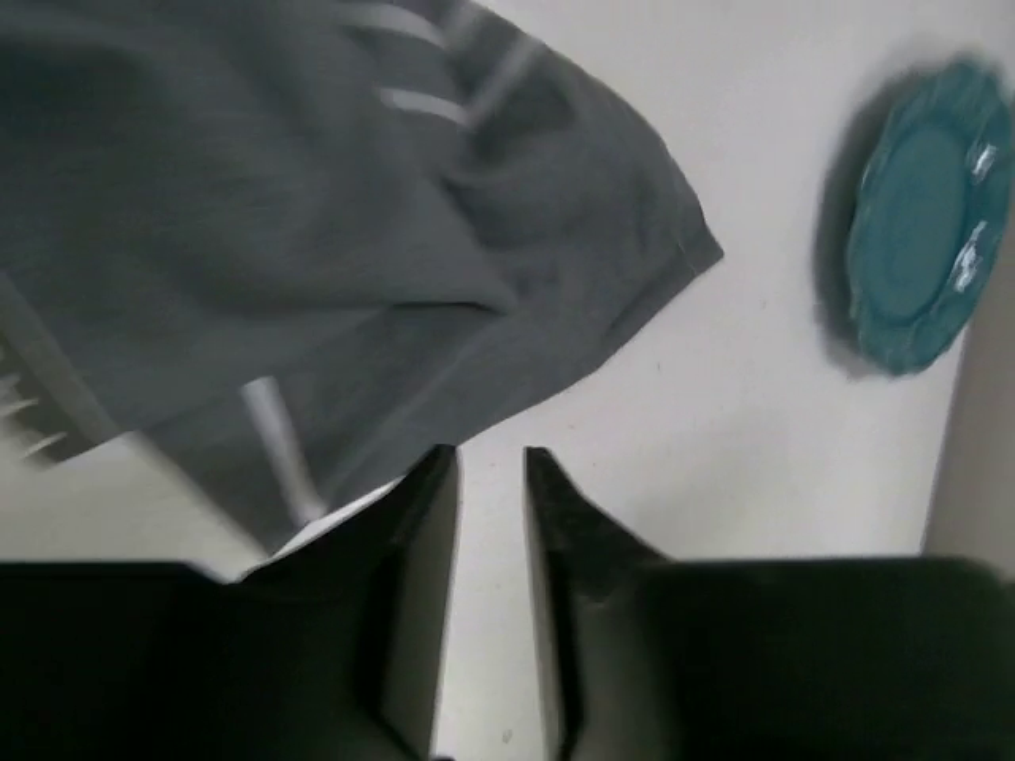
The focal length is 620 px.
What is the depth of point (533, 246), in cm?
24.3
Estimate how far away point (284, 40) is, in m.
0.146
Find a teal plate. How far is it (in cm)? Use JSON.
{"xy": [936, 186], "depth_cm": 41.6}
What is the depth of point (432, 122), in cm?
19.6
